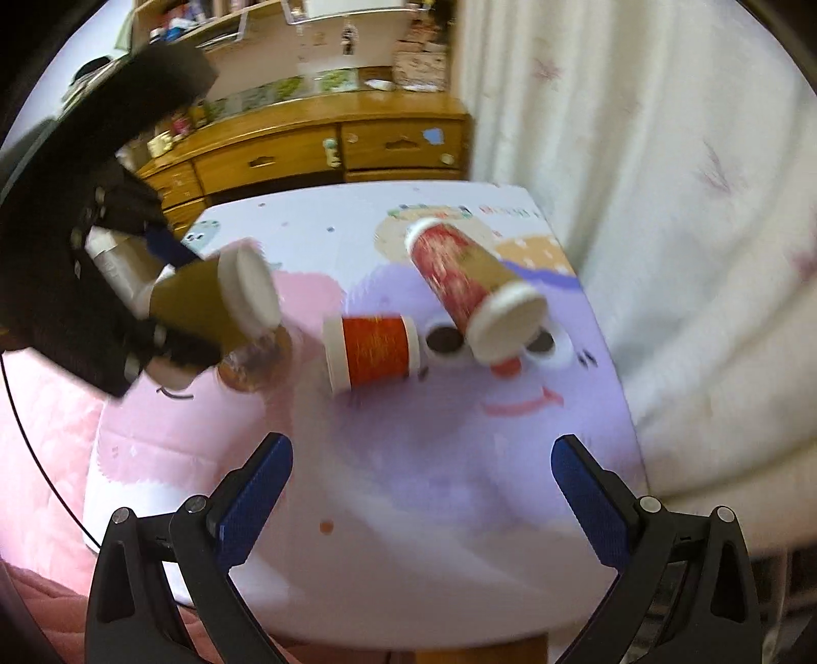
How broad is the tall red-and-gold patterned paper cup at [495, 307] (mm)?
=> 76 millimeters
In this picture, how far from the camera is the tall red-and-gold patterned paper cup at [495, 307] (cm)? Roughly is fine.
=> 27 centimeters
